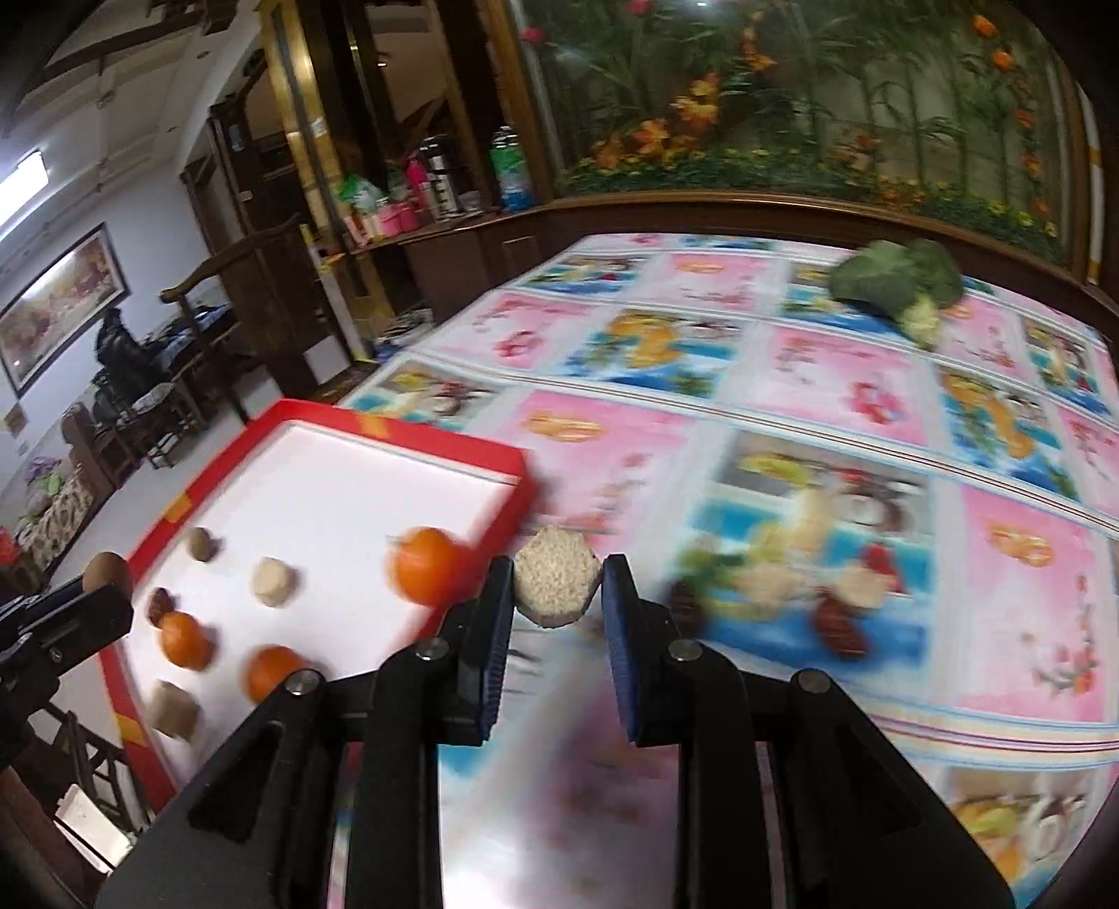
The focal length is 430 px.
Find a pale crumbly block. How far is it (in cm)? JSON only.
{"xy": [557, 573], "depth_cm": 11.4}
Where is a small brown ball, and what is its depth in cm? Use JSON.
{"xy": [200, 541], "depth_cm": 21.2}
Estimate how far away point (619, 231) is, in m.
1.190
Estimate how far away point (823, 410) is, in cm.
22.7
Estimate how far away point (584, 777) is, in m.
0.118
